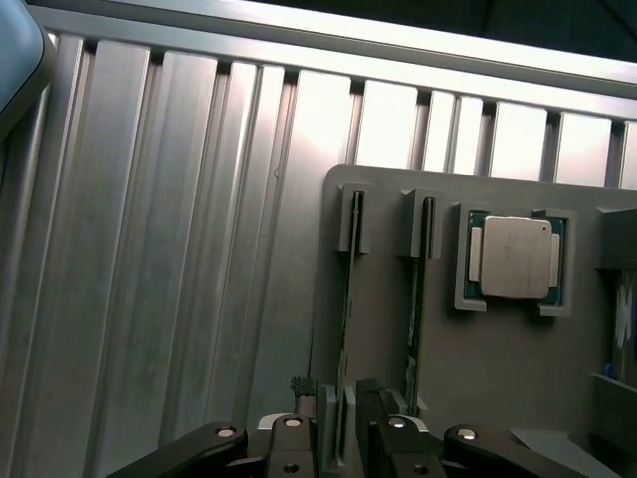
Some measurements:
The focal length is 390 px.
Operator: Along the viewing direction, how far away is the processor at (512, 259)?
Robot: 8.2 inches
Operator: Along the viewing direction, how far away is the ribbed metal table at (150, 249)?
Robot: 8.8 inches
Operator: Along the viewing direction, how far away is the grey holder at (388, 289)?
Robot: 8.6 inches
